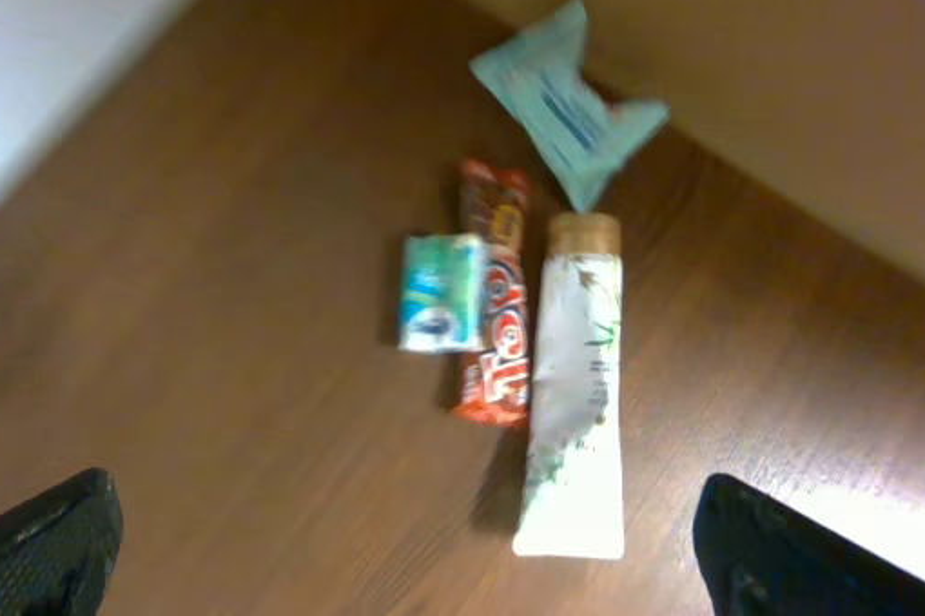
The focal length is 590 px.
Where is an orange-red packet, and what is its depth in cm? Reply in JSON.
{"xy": [496, 189], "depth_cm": 41.0}
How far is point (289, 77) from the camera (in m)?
0.459
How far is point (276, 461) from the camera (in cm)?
39.0
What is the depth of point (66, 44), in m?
0.420
